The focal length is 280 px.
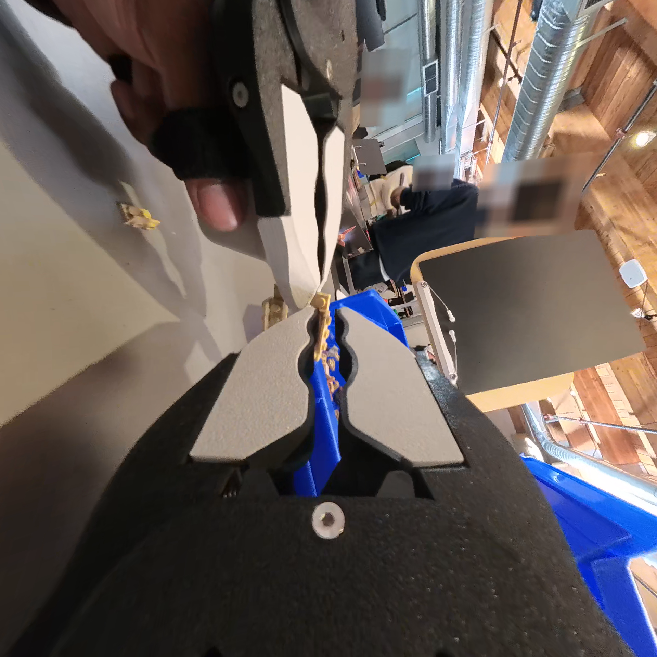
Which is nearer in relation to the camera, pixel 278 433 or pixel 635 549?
pixel 278 433

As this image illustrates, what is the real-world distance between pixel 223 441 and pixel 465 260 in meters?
0.624

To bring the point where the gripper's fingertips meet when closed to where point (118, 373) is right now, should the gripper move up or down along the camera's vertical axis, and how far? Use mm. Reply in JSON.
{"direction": "down", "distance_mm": 28}

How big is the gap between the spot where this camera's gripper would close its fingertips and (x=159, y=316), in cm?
9.1

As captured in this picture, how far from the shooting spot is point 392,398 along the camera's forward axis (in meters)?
0.080

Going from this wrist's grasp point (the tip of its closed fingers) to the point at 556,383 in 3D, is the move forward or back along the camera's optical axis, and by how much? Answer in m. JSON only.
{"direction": "forward", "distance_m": 0.376}

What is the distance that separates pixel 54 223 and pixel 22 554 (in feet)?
0.386

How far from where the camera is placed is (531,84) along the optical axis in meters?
2.625

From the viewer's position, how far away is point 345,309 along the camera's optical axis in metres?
0.122

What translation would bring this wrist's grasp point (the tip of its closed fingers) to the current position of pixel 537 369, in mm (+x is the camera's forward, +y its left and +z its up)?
(382, -399, -87)

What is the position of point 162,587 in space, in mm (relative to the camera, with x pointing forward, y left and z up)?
(42, 25, -39)

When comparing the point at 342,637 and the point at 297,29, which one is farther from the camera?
the point at 297,29

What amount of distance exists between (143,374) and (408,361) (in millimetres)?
122

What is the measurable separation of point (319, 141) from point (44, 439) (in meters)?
0.157

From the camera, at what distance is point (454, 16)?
4.177 m

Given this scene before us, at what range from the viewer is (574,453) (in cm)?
434.4

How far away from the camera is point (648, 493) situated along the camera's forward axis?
110.30 inches

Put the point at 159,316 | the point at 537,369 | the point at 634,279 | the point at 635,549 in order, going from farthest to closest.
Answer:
1. the point at 634,279
2. the point at 537,369
3. the point at 635,549
4. the point at 159,316

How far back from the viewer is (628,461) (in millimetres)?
4119

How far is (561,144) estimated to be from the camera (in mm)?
3184

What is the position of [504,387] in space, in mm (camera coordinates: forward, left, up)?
(523, -334, -111)

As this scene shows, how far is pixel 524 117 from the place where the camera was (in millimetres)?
2922

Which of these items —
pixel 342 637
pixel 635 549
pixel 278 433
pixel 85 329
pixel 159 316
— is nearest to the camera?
pixel 342 637

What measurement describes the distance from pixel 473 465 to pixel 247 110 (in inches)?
4.65

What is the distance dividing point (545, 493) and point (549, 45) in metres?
3.570

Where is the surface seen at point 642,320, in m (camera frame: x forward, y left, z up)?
(3.325, -3.783, 0.101)
